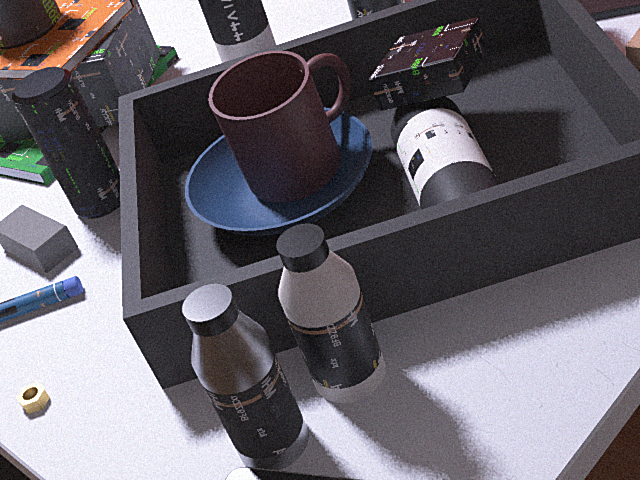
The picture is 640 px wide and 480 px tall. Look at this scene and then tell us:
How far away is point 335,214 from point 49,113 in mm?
252

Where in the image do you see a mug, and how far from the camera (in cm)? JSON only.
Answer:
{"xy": [283, 135], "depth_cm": 77.6}

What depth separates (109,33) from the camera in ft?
3.20

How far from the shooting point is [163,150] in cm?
93.2

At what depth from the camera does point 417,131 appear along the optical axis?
0.77 m

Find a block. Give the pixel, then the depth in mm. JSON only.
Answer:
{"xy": [36, 238], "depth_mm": 859}

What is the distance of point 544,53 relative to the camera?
907 mm

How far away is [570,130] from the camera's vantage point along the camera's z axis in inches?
32.04

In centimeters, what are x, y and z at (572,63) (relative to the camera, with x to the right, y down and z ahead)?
(21.4, -15.0, 84.5)

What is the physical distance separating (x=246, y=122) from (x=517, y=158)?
0.725ft

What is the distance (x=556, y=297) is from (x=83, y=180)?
0.42 m

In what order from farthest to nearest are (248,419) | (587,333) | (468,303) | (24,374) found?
(24,374)
(468,303)
(587,333)
(248,419)

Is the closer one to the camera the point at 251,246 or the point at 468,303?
the point at 468,303

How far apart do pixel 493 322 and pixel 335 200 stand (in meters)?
0.16

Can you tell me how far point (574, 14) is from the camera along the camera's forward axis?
31.77 inches

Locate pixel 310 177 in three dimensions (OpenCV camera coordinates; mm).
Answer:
(-8, -51, 812)

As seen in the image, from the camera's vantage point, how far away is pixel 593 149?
2.586 feet

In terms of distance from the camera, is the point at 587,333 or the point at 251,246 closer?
the point at 587,333

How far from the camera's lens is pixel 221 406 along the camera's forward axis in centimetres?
60.2
